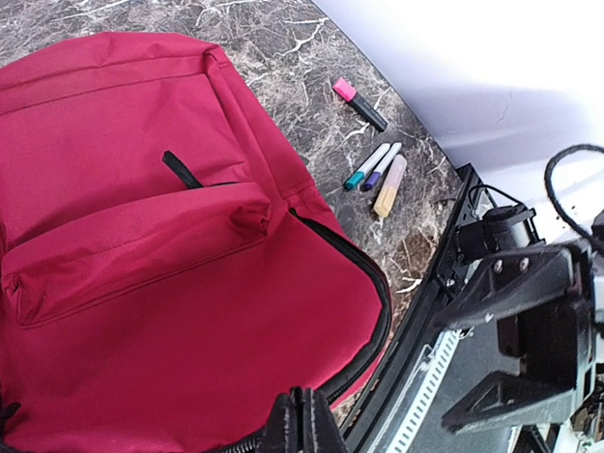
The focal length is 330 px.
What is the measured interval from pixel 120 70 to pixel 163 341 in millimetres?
254

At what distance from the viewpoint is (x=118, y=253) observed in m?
0.208

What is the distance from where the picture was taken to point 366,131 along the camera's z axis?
18.99 inches

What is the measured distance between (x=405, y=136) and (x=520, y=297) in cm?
44.9

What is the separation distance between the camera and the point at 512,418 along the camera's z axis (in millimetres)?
130

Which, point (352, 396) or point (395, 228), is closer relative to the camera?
point (352, 396)

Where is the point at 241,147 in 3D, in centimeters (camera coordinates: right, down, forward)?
(-6.0, -7.8, 31.7)

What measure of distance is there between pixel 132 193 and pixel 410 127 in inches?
18.69

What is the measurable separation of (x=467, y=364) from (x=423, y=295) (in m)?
0.162

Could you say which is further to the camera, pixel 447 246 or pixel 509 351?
pixel 447 246

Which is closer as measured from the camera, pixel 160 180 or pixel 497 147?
pixel 160 180

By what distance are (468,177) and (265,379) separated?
23.73 inches

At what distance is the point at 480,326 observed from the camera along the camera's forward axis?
515 mm

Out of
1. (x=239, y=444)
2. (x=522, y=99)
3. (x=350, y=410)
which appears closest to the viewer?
(x=239, y=444)

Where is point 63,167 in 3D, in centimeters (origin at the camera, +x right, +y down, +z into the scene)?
(-19.3, -4.9, 21.8)

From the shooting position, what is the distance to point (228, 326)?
0.704ft

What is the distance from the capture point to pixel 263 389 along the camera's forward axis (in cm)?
18.5

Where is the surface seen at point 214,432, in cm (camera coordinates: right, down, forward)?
(-5.3, 12.5, 17.0)

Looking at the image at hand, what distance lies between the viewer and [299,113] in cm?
42.0

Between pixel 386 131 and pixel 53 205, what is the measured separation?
1.530ft

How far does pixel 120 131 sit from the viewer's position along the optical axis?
0.255m

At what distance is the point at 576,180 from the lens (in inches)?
20.24

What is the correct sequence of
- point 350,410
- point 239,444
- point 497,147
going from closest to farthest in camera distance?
point 239,444
point 350,410
point 497,147
